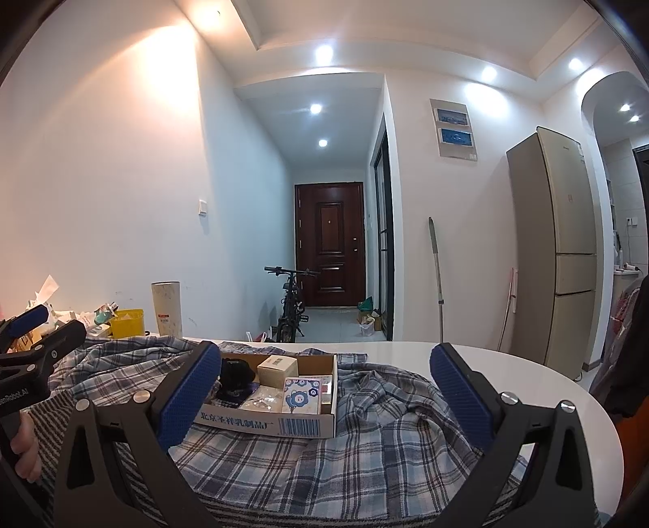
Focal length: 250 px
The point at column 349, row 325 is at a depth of 3.26 meters.
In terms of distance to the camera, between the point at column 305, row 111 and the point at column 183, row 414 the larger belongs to the point at column 305, row 111.
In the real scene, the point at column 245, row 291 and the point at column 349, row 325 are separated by 1.63 meters, point to point.
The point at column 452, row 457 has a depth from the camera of 0.18 meters.
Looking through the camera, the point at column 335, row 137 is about 2.92 meters away.
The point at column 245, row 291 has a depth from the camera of 2.13 meters.
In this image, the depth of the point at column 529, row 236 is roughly 1.29 meters.
